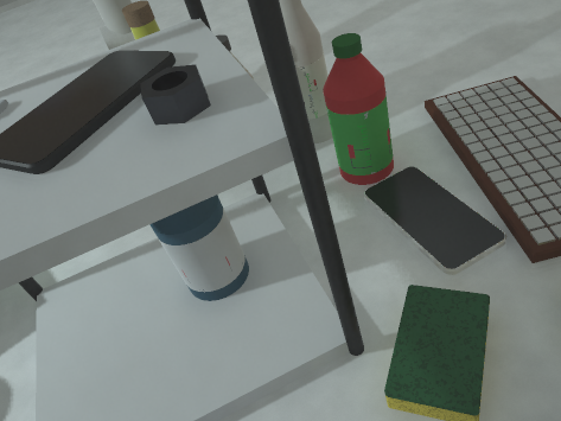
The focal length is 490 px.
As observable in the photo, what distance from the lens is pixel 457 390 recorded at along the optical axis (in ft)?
1.16

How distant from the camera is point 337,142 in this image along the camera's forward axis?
0.57 meters

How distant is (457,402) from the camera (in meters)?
0.35

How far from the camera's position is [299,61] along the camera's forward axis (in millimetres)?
596

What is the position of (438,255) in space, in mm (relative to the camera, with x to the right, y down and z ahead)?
(156, 44, 472)

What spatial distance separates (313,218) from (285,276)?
7.29 inches

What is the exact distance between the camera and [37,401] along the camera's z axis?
0.46m

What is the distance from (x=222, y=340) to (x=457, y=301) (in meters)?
0.21

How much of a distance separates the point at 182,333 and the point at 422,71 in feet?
1.76

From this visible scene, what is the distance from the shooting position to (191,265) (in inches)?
17.90

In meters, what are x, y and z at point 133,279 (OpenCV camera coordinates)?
(-0.161, 0.076, 0.543)

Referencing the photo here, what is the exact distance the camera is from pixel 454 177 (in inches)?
21.99

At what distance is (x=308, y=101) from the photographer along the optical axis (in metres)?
0.63

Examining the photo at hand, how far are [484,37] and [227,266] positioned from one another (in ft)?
1.95

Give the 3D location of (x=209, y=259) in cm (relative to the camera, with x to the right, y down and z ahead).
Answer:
(-6.6, 4.5, 45.3)

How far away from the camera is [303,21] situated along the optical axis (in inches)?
22.76
